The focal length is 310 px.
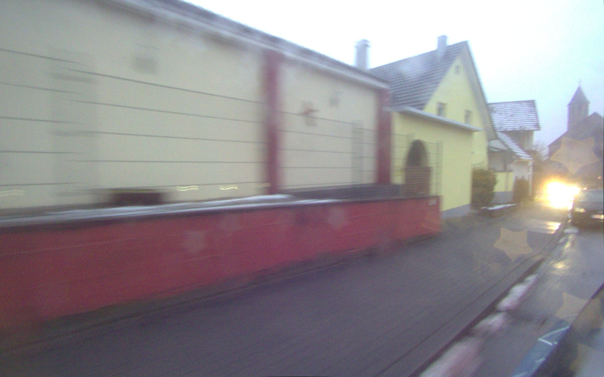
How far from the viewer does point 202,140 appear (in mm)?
5476

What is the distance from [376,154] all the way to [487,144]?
49.0 feet

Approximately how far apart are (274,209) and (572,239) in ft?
32.2

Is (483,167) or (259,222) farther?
(483,167)

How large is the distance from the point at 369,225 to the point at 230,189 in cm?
269

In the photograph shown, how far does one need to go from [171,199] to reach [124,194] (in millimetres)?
921

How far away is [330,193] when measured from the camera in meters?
6.75

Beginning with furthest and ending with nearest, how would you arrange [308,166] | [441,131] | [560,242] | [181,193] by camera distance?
[441,131], [560,242], [308,166], [181,193]

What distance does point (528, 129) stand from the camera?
2991cm

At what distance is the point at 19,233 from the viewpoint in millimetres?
2422

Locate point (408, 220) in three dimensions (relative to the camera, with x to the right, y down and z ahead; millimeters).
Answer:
(2433, 746, 6882)

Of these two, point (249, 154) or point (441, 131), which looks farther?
point (441, 131)

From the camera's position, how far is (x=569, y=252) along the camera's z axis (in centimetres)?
734

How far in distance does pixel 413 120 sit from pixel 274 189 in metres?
5.69

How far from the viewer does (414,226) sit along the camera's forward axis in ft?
23.3

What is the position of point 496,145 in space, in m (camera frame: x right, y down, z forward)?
(13.37, -2.53, 21.05)

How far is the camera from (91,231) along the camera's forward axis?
9.03 ft

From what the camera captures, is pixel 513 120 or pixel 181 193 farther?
pixel 513 120

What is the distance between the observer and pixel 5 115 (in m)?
3.77

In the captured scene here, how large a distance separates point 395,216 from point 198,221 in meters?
4.36

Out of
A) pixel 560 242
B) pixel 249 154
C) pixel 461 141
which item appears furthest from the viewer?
pixel 461 141

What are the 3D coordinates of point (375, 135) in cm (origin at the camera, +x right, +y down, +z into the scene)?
(225, -139, 910)

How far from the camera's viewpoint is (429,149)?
35.2ft
